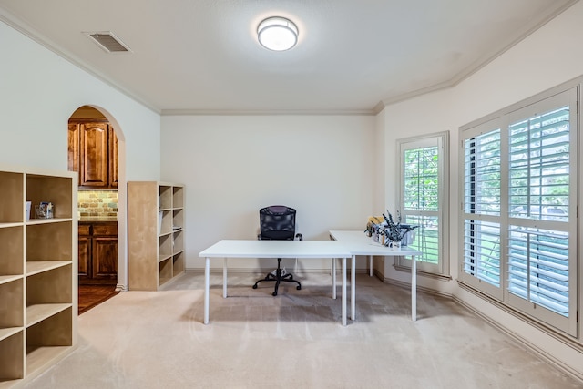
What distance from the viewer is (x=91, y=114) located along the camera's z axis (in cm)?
424

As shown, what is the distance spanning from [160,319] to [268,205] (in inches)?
88.2

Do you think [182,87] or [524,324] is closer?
[524,324]

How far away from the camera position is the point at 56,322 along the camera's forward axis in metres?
2.21

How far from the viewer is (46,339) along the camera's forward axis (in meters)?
2.20

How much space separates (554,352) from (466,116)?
2312 mm

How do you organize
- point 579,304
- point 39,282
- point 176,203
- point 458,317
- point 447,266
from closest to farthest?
point 579,304 → point 39,282 → point 458,317 → point 447,266 → point 176,203

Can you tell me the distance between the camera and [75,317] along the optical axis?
2.21 meters

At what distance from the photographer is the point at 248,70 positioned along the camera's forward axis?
300 centimetres

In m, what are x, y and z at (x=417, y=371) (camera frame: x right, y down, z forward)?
(0.93, 1.30, 1.95)

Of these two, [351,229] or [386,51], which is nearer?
[386,51]

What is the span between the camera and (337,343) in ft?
7.52

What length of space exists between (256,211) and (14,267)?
9.64 ft

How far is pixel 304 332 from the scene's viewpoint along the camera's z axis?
2.49 meters

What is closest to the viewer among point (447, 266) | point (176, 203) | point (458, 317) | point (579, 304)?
point (579, 304)

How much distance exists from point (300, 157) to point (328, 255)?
223cm

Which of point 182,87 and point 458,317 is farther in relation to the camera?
point 182,87

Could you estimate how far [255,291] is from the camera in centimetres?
358

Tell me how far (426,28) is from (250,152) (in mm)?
2939

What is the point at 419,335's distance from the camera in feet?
7.95

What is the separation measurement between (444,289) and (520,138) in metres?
1.97

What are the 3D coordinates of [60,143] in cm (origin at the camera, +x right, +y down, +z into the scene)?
(-225, -50, 258)

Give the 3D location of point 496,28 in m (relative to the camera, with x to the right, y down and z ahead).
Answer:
(1.74, -1.40, 2.24)
